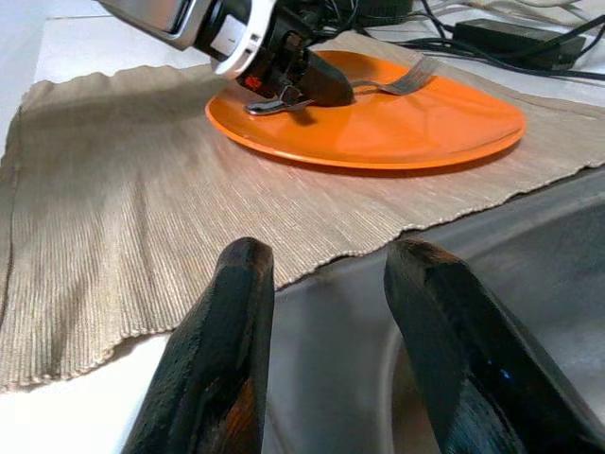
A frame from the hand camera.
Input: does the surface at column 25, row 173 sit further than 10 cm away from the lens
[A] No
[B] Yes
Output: [B]
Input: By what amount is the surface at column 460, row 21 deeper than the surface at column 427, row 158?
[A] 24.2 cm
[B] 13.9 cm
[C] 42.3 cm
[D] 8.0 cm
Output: [A]
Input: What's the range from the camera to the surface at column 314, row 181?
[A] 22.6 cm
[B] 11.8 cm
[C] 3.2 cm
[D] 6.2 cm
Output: [A]
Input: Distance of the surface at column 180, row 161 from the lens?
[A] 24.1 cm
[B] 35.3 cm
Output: [A]
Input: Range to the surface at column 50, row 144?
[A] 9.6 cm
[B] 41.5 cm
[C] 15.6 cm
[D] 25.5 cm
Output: [D]
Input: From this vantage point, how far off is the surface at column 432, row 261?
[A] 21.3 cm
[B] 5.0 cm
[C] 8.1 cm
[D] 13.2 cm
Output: [C]
